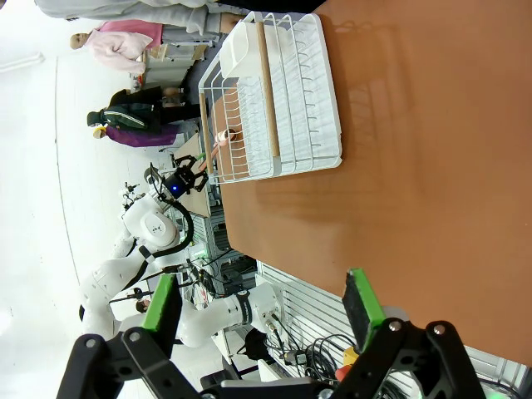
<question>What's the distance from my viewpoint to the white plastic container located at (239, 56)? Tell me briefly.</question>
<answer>Looks like 58.1 centimeters.</answer>
